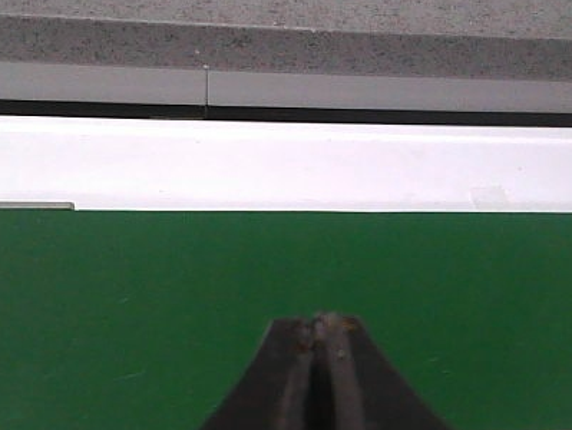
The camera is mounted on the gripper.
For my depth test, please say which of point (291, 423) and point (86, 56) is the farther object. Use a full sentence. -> Between point (291, 423) and point (86, 56), the more distant from the lens is point (86, 56).
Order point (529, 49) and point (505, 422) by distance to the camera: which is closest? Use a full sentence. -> In this photo, of point (529, 49) and point (505, 422), the one closer to the camera is point (505, 422).
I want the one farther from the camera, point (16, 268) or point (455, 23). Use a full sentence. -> Between point (16, 268) and point (455, 23), the greater distance from the camera belongs to point (455, 23).
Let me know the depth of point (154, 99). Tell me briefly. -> Point (154, 99) appears at a camera distance of 584 millimeters.
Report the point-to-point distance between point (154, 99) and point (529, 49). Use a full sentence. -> Measured in 3D, the distance from point (154, 99) to point (529, 49) is 304 millimeters.
